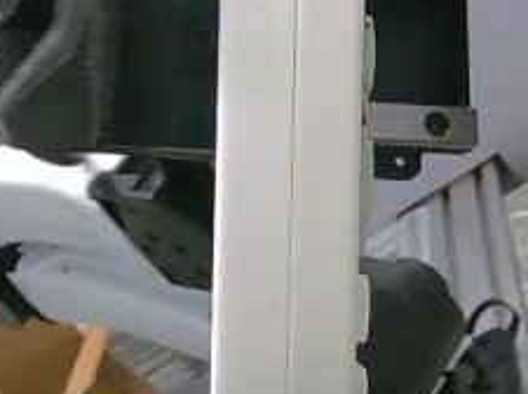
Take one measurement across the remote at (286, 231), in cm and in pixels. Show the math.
Actual size: about 1.9 cm
Endpoints: (217, 230), (358, 234)
Apparent size = sqrt((358 - 217)^2 + (234 - 230)^2) = 141 px
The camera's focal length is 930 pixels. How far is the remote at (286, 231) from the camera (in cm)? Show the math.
Depth = focal length * actual size / apparent size = 930 * 1.9 / 141 = 12.5 cm
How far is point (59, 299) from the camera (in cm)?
50.6
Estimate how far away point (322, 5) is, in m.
0.12
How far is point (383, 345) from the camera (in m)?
0.41
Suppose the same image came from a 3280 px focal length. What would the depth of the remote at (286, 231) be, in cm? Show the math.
Depth = focal length * actual size / apparent size = 3280 * 1.9 / 141 = 44.2 cm
